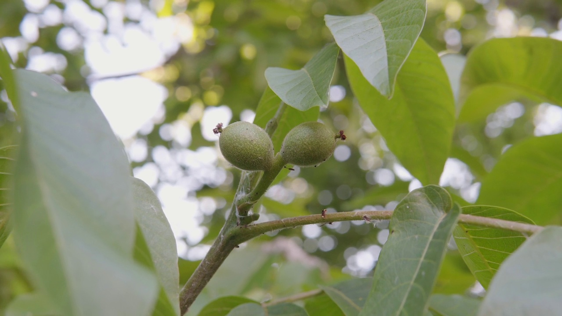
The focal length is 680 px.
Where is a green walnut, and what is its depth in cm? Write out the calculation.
Location: (309, 144)
Endpoints: (281, 154), (343, 132)
Apparent span = sqrt((343 - 281)**2 + (154 - 132)**2) = 66 px
Actual span ~ 2.8 cm
Distance from the camera = focal length * actual span / apparent span = 680 * 2.8 / 66 = 28.8 cm
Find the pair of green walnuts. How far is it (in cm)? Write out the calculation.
Location: (261, 145)
Endpoints: (219, 146), (344, 139)
Apparent span = sqrt((344 - 219)**2 + (146 - 139)**2) = 125 px
Actual span ~ 5.4 cm
Distance from the camera = focal length * actual span / apparent span = 680 * 5.4 / 125 = 29.4 cm
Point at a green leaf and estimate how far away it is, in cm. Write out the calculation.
Location: (412, 112)
Endpoints: (400, 71), (435, 183)
Apparent span = sqrt((435 - 400)**2 + (183 - 71)**2) = 117 px
Actual span ~ 6.9 cm
Distance from the camera = focal length * actual span / apparent span = 680 * 6.9 / 117 = 40.1 cm
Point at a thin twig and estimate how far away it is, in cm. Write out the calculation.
Location: (372, 217)
Endpoints: (235, 229), (541, 226)
Apparent span = sqrt((541 - 235)**2 + (229 - 226)**2) = 306 px
Actual span ~ 12.9 cm
Distance from the camera = focal length * actual span / apparent span = 680 * 12.9 / 306 = 28.7 cm
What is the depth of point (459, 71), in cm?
52.1
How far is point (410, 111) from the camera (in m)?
0.406
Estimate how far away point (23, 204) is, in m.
0.219
